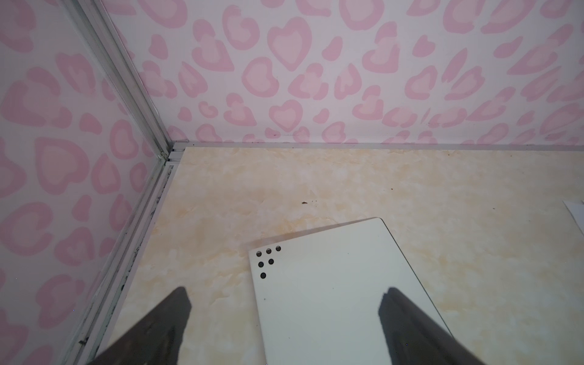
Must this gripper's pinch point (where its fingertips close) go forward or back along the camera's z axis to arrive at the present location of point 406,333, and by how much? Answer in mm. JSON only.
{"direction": "back", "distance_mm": 18}

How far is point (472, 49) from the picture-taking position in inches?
13.99

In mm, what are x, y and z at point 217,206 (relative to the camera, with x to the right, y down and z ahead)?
(-123, 41, 372)

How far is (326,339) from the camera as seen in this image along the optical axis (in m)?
0.259

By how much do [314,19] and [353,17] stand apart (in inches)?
2.40

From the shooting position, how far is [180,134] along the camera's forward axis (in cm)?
48.5

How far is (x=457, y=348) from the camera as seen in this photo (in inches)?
2.37

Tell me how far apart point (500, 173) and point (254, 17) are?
1.824 ft

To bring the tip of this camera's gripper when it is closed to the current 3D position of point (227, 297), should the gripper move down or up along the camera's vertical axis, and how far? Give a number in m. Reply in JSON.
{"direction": "down", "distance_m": 0.100}

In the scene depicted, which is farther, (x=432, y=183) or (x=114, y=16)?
(x=432, y=183)

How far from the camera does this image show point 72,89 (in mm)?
298

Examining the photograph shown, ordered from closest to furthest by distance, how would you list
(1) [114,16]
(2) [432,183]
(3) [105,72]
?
(1) [114,16] < (3) [105,72] < (2) [432,183]

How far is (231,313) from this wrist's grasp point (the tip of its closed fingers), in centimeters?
22.5

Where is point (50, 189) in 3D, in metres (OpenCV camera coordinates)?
(-0.311, 0.009, 0.271)

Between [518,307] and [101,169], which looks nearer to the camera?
[518,307]

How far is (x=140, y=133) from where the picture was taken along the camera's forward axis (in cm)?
43.4

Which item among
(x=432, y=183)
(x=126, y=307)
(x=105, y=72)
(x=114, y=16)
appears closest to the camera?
(x=126, y=307)

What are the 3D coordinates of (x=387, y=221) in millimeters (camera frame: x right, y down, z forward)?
(179, 65, 358)

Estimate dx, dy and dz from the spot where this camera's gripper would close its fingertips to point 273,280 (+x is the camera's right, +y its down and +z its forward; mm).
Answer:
(-16, 84, 205)

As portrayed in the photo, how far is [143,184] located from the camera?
17.54 inches

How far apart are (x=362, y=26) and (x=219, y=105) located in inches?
11.52

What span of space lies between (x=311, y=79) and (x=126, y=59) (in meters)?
0.328

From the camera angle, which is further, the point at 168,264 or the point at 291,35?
the point at 291,35

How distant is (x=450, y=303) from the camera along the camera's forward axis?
28.3 cm

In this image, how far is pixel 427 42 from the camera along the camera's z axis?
1.139 ft

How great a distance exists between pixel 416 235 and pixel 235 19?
44.2cm

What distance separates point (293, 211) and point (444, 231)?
26.0cm
